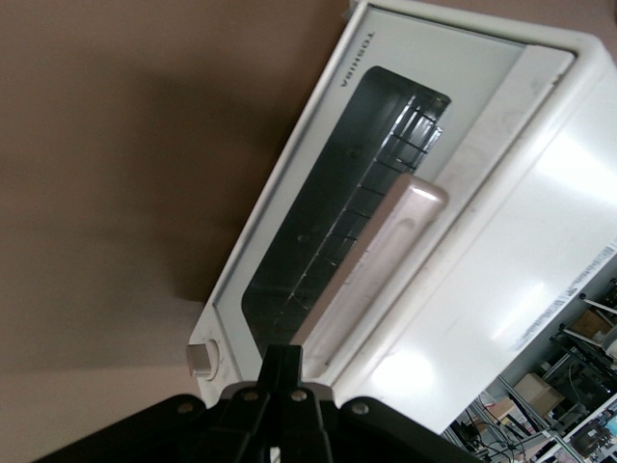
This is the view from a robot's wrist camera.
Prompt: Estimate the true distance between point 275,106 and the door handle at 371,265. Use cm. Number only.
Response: 19.5

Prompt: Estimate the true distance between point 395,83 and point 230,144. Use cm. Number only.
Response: 15.4

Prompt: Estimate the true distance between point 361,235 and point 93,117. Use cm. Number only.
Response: 21.3

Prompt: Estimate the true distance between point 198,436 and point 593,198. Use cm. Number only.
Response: 23.6

